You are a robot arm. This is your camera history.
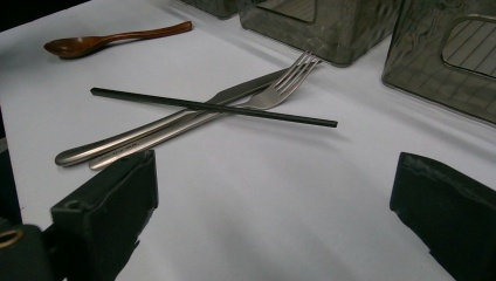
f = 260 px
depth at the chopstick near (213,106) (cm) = 20.4
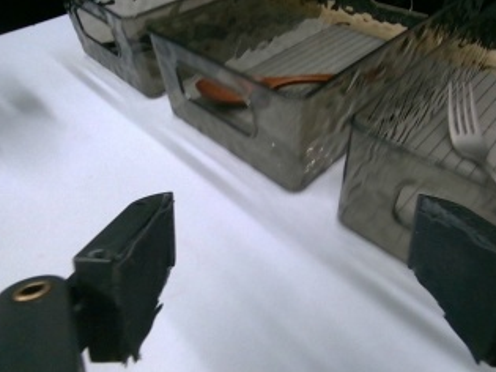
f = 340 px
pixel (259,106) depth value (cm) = 19.9
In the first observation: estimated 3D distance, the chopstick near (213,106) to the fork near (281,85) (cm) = 5.9
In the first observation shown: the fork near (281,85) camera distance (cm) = 21.3
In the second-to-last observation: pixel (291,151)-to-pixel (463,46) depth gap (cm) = 3.1
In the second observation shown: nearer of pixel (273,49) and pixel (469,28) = pixel (469,28)
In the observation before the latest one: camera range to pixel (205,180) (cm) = 17.1
